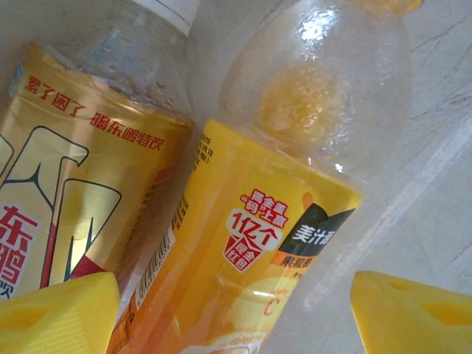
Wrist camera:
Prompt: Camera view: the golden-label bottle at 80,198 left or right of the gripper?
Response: left

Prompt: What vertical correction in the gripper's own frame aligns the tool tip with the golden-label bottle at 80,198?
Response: 1.1 inches up

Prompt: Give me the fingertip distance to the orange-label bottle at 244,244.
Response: 0.7 inches

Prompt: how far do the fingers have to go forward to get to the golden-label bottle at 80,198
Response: 0.4 inches

